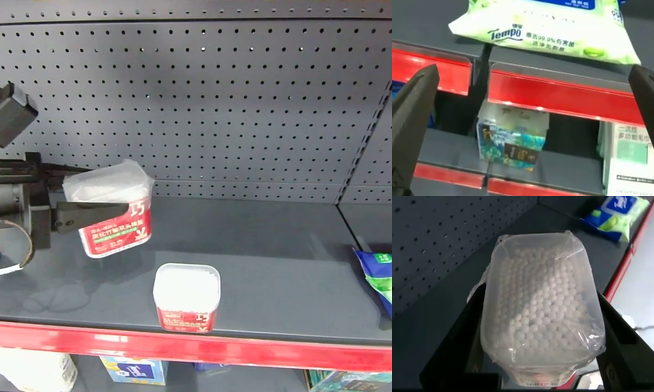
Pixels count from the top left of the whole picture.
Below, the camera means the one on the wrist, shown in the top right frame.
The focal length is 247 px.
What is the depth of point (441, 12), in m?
0.317
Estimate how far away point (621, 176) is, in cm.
54.5
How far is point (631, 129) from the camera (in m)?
0.573
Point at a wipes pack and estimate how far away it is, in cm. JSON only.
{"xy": [549, 13], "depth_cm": 25.4}
